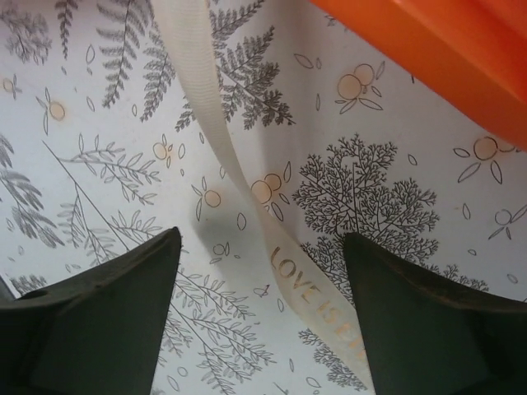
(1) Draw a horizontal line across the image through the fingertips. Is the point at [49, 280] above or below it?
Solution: below
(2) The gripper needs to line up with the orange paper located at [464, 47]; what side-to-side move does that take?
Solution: 5 cm to the right
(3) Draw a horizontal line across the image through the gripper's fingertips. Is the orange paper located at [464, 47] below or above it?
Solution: above
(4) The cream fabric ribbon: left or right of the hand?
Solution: right
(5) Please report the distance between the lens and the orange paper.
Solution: 8 cm
